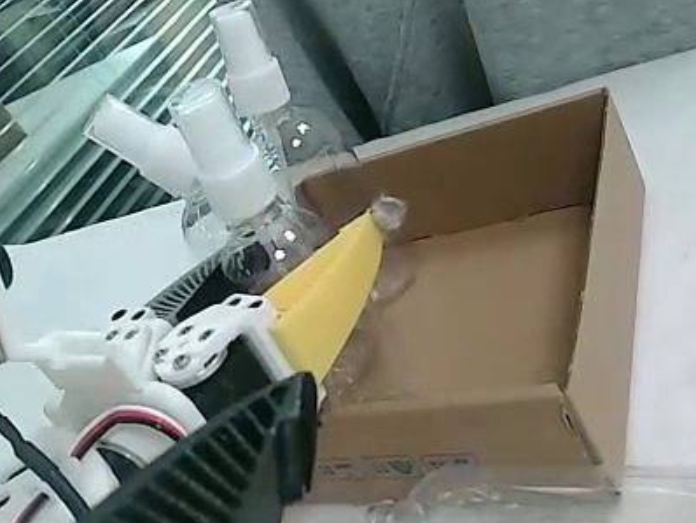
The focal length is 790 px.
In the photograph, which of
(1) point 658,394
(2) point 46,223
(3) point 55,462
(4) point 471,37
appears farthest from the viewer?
(2) point 46,223

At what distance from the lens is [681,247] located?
0.297 m

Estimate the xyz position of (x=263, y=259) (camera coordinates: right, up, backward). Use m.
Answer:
(-0.030, 0.001, -0.276)

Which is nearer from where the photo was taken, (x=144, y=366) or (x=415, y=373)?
(x=144, y=366)

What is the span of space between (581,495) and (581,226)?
0.428ft

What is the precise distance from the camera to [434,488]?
257mm

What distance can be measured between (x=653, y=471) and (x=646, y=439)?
12mm

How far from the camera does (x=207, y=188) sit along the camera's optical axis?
274 millimetres

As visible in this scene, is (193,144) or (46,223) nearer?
(193,144)

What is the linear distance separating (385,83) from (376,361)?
0.784 ft

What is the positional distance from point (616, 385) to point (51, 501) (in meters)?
0.167

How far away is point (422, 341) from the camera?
0.330 meters

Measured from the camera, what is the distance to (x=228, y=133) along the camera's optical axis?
26.7 centimetres

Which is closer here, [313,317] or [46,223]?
[313,317]

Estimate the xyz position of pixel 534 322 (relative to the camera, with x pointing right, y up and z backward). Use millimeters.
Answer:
(73, -24, -305)

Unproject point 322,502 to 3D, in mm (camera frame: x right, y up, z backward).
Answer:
(-9, -89, -290)

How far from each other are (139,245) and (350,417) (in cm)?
36.4

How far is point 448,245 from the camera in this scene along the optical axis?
0.372 meters

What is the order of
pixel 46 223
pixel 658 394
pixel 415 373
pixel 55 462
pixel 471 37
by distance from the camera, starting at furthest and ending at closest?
pixel 46 223 → pixel 471 37 → pixel 415 373 → pixel 658 394 → pixel 55 462

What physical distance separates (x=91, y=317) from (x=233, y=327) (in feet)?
1.060

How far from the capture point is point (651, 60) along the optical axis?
39.5 cm

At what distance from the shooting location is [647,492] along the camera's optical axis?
0.753 feet

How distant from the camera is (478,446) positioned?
0.762 ft
